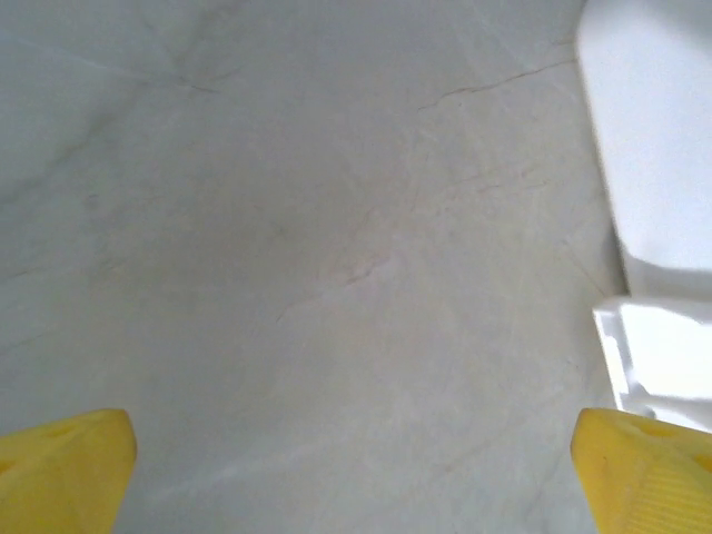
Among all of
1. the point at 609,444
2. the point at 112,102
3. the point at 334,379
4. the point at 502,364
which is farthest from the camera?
the point at 502,364

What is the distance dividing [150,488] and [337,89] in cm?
12.3

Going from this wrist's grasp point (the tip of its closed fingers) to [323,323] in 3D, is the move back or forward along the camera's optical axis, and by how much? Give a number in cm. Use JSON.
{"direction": "forward", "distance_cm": 3.8}

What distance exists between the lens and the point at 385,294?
13.7 cm

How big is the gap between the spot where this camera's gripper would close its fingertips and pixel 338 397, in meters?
0.044

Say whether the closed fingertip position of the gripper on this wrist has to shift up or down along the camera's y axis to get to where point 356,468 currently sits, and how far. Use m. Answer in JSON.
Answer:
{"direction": "down", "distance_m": 0.031}

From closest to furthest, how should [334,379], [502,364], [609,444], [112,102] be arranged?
[609,444] < [112,102] < [334,379] < [502,364]

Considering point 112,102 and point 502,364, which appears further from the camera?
point 502,364

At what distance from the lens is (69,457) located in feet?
0.241

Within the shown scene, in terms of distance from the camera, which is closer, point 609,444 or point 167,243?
point 609,444

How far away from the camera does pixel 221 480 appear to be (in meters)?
0.128

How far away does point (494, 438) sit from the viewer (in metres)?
0.162

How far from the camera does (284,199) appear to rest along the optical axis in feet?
0.399

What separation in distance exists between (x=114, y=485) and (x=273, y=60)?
106 mm

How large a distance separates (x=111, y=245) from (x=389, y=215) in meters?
0.077

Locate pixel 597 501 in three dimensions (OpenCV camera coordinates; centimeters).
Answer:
(4.9, 4.6, 8.5)

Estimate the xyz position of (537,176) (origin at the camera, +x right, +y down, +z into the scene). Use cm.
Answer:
(6.5, -3.2, 15.0)

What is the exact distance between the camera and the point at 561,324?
164 millimetres

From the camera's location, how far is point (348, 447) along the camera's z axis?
141mm

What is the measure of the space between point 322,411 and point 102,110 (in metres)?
0.101

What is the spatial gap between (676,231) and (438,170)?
0.073 metres

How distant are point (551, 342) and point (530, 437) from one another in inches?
1.52

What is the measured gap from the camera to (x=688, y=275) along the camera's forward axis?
133 millimetres

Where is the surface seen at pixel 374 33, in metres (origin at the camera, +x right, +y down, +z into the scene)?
(0.007, -0.067, 0.123)

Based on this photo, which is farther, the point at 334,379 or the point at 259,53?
the point at 334,379

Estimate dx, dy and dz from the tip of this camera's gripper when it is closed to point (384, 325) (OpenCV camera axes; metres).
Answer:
(0.010, -0.017, 0.046)

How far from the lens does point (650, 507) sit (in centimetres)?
7.1
